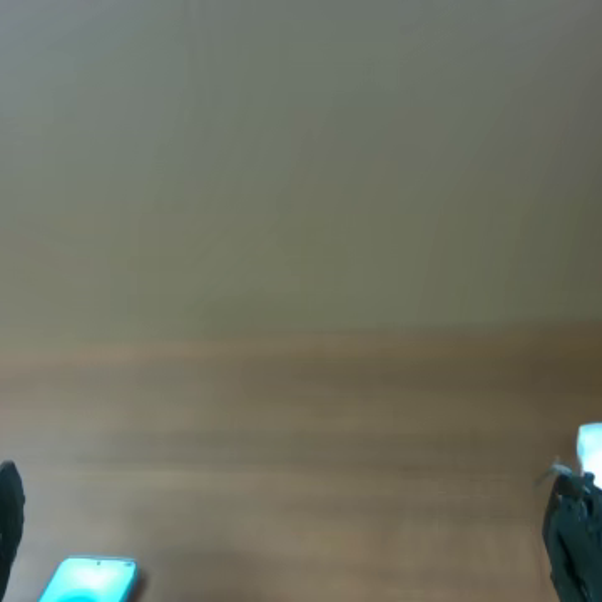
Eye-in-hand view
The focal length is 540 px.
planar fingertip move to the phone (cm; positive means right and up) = (-14.6, -28.5)
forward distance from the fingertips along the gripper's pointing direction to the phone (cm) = 20.7
